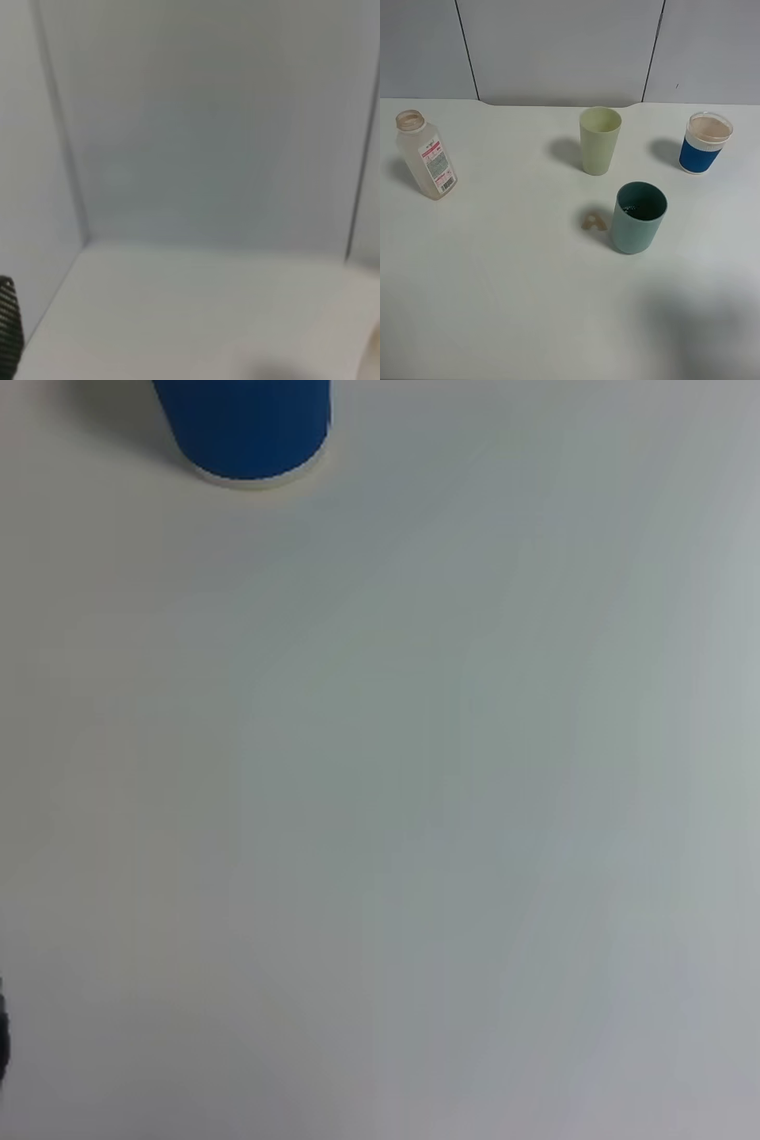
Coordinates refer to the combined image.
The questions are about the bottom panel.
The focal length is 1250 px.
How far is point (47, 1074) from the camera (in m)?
0.328
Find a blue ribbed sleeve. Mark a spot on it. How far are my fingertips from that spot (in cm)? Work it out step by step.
Where the fingertips would meet: at (539, 993), depth ≈ 12.0 cm
Blue ribbed sleeve: at (246, 414), depth ≈ 42.9 cm
Ahead = object depth - fingertip depth = 42.9 - 12.0 = 30.9 cm
Right of the fingertips ≈ -8.8 cm
Down from the fingertips ≈ -11.8 cm
Total distance = sqrt(ahead^2 + right^2 + down^2) = sqrt(30.9^2 + (-8.8)^2 + (-11.8)^2) = 34.2 cm
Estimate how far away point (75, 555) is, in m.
0.439
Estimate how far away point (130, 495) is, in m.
0.457
